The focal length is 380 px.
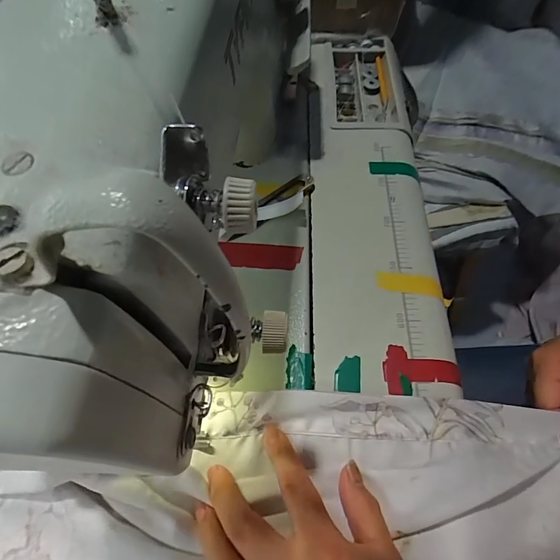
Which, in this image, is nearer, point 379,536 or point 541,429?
point 379,536

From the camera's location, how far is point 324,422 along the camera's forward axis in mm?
269

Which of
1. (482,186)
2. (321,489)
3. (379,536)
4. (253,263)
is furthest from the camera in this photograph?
(482,186)

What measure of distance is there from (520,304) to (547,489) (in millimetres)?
982

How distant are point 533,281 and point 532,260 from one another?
6.3 cm

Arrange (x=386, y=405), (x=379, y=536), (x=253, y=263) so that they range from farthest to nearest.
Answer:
(x=253, y=263), (x=386, y=405), (x=379, y=536)

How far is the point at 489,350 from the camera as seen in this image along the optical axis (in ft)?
1.634

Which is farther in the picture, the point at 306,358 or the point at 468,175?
the point at 468,175

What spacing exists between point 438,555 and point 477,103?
0.915 m

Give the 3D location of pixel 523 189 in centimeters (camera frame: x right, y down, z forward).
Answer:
(50.8, -18.8, 79.8)

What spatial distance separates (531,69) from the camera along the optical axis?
0.909 meters

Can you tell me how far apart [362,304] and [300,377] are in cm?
24.8

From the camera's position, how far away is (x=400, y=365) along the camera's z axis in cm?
29.0

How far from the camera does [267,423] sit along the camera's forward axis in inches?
10.47

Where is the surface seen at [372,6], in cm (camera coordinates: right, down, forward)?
(11.8, -35.2, 49.1)

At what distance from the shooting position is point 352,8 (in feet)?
1.598

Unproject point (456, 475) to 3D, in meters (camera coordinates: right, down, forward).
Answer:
(0.112, 0.124, 0.242)

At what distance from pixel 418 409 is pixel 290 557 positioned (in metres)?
0.128

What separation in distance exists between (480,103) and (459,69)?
0.296 feet

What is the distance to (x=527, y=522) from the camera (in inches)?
9.98

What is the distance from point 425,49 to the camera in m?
1.025

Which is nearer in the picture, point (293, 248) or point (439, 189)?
point (293, 248)

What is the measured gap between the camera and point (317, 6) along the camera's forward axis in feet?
1.567
